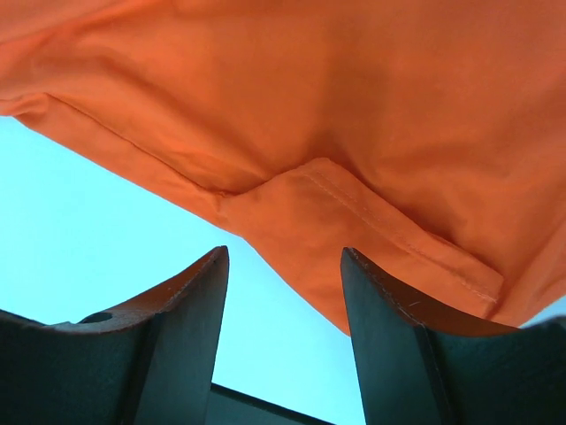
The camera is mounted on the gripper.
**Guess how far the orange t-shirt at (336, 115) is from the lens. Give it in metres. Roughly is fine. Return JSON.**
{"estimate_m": 0.21}

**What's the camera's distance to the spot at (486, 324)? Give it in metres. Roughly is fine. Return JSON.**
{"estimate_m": 0.07}

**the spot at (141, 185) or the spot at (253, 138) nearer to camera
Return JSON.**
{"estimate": "spot at (253, 138)"}

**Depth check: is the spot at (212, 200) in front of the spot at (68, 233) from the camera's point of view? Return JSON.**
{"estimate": true}

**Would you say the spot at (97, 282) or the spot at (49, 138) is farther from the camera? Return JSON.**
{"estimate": "spot at (97, 282)"}

